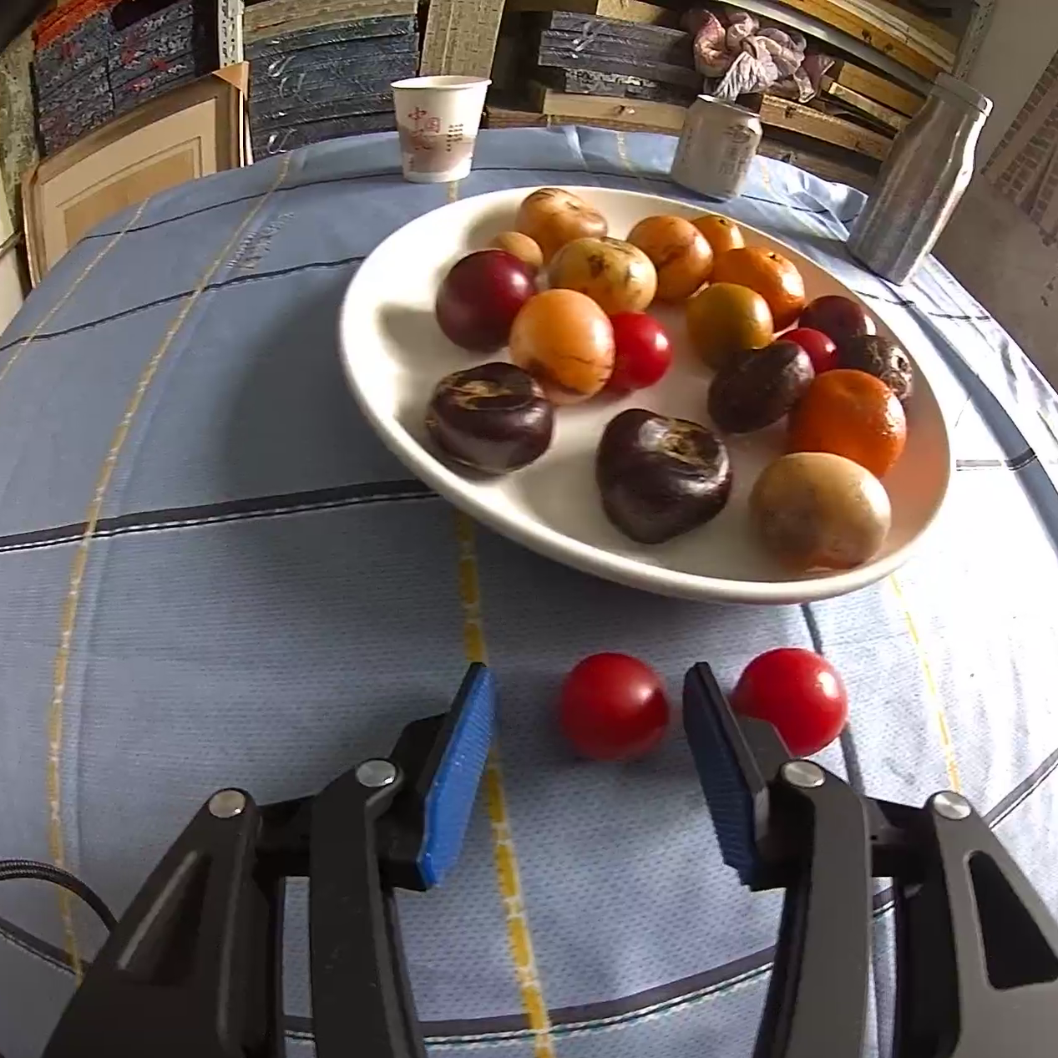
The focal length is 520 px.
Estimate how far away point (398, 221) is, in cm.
25.8
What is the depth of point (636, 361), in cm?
17.2
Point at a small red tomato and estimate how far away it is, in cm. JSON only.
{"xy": [613, 706], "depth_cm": 11.4}
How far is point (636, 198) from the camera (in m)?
0.245
